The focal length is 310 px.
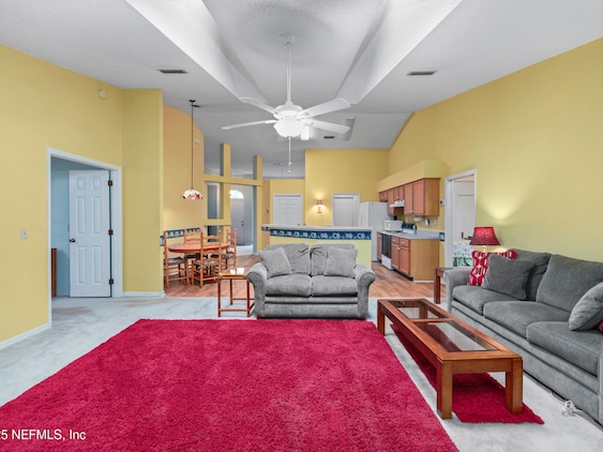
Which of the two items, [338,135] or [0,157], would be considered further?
[338,135]

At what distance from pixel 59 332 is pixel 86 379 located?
155 cm

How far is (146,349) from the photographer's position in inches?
124

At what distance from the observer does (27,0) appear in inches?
112

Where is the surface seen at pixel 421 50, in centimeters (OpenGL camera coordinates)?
(139, 203, -360)

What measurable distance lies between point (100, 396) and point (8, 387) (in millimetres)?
872

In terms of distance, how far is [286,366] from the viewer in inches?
107

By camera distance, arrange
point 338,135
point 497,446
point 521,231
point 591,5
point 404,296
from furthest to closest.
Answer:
1. point 338,135
2. point 404,296
3. point 521,231
4. point 591,5
5. point 497,446

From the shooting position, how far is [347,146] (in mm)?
9049

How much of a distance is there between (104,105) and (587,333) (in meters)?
6.18

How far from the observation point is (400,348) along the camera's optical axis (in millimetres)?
3084

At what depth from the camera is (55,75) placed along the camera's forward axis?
4014 mm

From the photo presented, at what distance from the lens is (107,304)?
476 centimetres

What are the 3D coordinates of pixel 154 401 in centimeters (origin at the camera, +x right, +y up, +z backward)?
(-104, -124, -226)

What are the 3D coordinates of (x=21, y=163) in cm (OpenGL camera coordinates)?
(-308, 69, -358)

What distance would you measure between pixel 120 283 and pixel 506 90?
6397mm

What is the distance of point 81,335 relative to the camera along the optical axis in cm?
360

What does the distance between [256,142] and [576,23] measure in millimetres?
7278

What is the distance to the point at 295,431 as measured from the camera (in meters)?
1.92

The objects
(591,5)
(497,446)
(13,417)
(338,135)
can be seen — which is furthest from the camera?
(338,135)

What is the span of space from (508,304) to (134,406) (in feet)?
10.7

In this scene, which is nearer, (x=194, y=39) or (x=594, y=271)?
(x=594, y=271)

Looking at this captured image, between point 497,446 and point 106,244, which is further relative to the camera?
point 106,244
